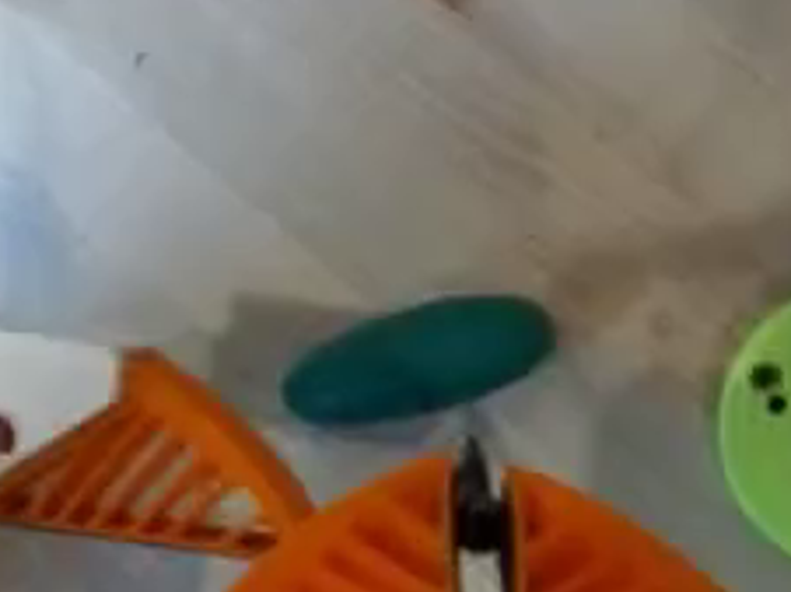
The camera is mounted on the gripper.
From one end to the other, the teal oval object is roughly 0.09 m.
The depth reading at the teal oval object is 0.40 m.
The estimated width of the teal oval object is 0.03 m.
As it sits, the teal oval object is 0.03 m tall.
